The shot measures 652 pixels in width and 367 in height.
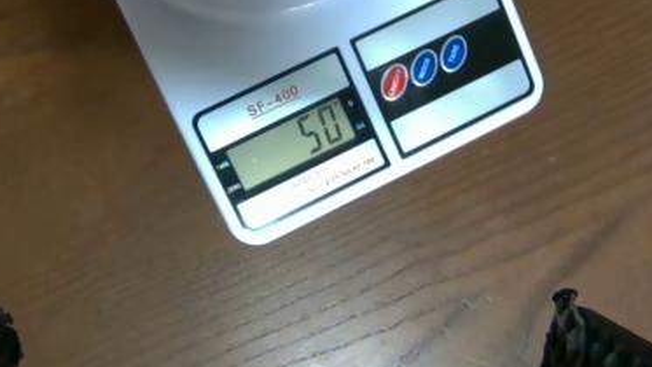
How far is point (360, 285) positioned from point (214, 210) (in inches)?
2.92

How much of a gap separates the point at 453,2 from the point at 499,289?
0.432 feet

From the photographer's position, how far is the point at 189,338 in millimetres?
253

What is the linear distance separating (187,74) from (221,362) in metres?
0.127

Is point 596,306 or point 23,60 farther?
point 596,306

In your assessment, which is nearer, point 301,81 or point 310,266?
point 301,81

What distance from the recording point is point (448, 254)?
26.8 cm

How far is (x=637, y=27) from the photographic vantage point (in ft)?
0.905

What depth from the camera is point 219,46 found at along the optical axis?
224 mm

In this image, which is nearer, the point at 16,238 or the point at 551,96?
the point at 16,238

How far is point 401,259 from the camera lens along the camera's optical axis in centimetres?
26.5

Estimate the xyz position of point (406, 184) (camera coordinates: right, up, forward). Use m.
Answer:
(0.036, 0.000, 0.263)

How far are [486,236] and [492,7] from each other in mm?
103

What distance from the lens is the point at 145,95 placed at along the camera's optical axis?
24.4 centimetres

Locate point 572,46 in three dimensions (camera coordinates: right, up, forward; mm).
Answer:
(116, 65, 272)

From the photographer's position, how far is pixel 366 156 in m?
0.243

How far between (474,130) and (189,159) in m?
0.125

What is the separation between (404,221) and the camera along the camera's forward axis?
0.866ft

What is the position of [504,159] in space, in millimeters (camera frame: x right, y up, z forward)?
(82, 11, 269)

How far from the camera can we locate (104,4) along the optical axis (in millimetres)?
239

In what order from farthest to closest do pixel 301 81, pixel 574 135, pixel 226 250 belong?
1. pixel 574 135
2. pixel 226 250
3. pixel 301 81

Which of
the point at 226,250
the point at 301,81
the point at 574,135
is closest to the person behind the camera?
the point at 301,81

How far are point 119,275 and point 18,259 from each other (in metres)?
0.044
